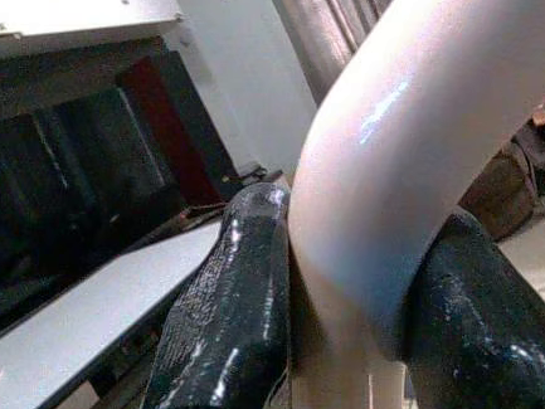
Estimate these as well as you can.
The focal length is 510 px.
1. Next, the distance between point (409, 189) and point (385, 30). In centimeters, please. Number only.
2.1
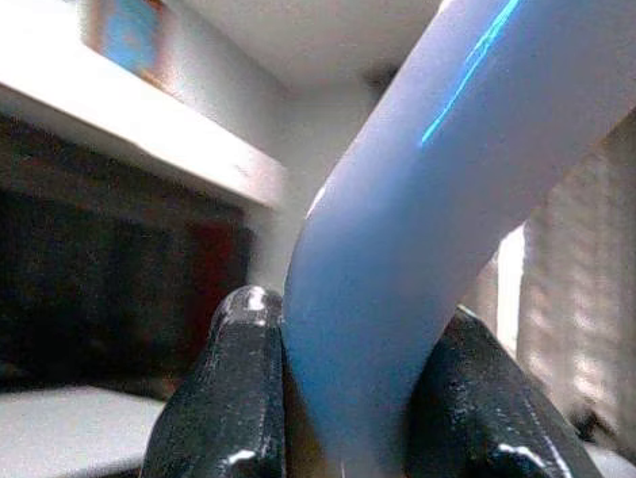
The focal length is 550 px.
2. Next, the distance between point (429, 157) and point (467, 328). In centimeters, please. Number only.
2.5
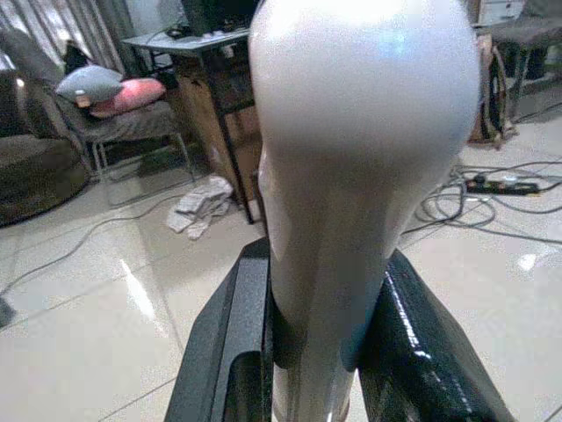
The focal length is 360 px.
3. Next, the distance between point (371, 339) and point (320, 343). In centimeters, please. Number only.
1.0
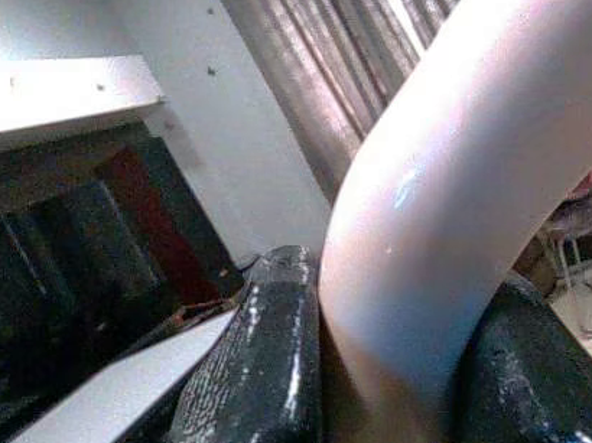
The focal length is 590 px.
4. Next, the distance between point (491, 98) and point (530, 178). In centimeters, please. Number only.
1.0
